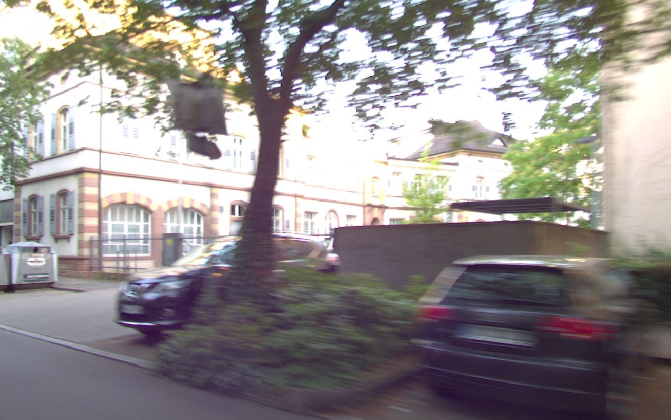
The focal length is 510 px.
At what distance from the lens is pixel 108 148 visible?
21.3m

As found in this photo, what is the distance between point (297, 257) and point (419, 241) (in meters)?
6.34

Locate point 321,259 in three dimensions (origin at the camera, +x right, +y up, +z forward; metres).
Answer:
(-0.24, -0.78, 8.33)

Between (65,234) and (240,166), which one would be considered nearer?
(65,234)

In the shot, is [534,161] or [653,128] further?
[534,161]

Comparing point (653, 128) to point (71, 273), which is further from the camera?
point (71, 273)

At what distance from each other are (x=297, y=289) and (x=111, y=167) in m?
17.8

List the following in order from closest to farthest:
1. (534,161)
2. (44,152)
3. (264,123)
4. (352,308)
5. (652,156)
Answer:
1. (352,308)
2. (264,123)
3. (652,156)
4. (44,152)
5. (534,161)

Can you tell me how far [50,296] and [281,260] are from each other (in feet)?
40.0

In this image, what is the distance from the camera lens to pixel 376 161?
39.2m

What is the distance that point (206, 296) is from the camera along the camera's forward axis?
643 centimetres

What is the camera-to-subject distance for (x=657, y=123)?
16.6 metres

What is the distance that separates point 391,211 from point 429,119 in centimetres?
3093

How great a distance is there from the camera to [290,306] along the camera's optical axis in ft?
21.3

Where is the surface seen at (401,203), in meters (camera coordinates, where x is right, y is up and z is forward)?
(5.17, 0.48, 41.86)

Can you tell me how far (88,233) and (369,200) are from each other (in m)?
22.5

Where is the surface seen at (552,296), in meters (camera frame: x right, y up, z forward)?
(1.80, -0.71, 4.49)

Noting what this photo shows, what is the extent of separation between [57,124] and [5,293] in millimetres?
9077

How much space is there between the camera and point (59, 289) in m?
16.5

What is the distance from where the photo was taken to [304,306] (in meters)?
6.48

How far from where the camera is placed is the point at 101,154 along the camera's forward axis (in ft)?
68.8

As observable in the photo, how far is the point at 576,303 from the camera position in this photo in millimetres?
4245

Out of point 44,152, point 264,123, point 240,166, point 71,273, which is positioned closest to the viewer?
point 264,123
